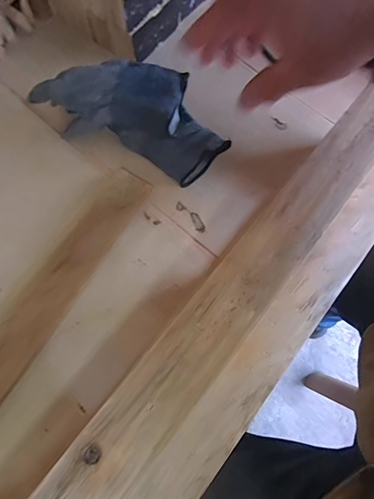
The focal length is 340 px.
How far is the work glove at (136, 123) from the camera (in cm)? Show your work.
Edge pixels: (52, 77), (228, 149)
True size ≈ 26.2 cm
Apparent size = √((228 − 52)² + (149 − 77)²) = 190 px
Distance from the camera = focal length × true size ÷ apparent size = 340 × 26.2 ÷ 190 = 46.9 cm
